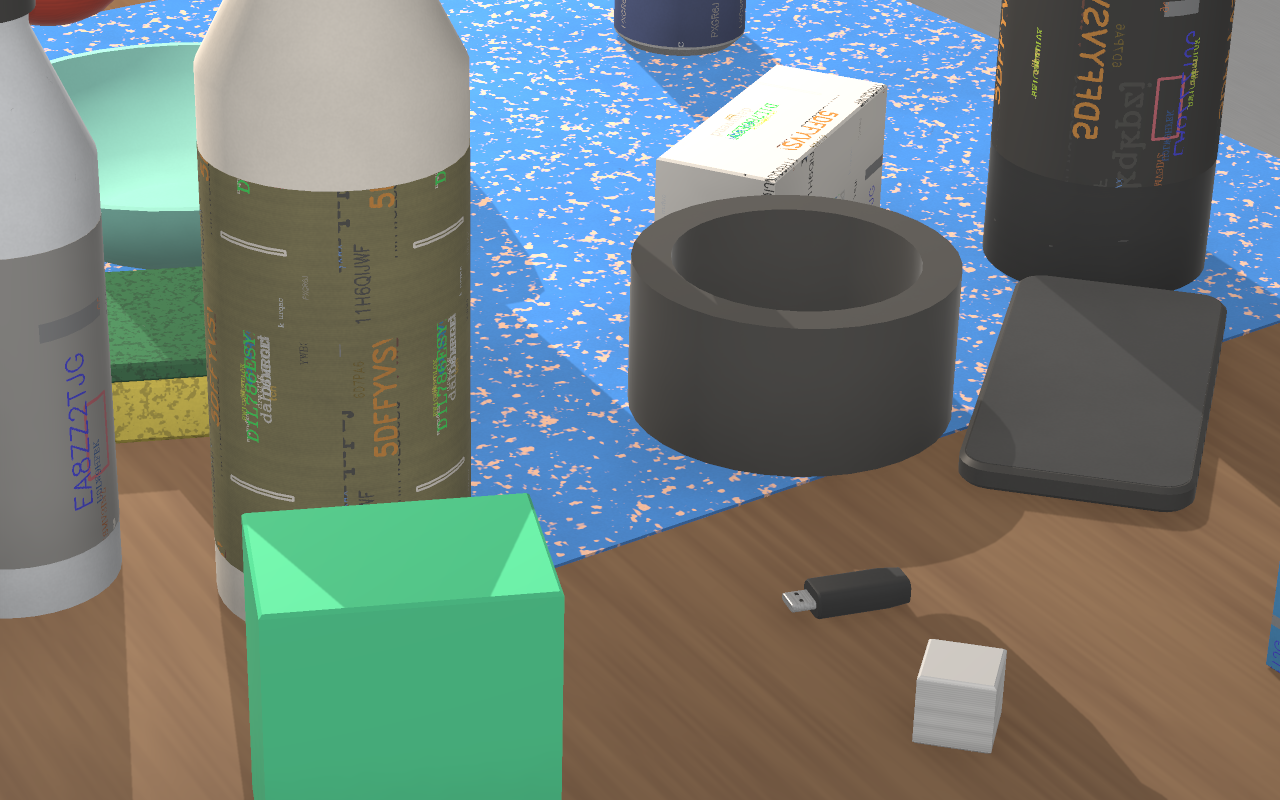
Of pixel x=420, y=697 and the phone near x=1097, y=394, the more remote from the camera is the phone near x=1097, y=394.
The block near x=959, y=696 is at a depth of 75.5 cm.
The camera is separated from pixel x=769, y=424 by 88.3 cm.
Of the two, pixel x=1225, y=760 and pixel x=1150, y=391, the one nearest the camera is pixel x=1225, y=760.
The distance between the lens and pixel x=194, y=710 is 77.1 cm.
The camera's distance to the plug near x=851, y=593 comes out to 81.7 cm.
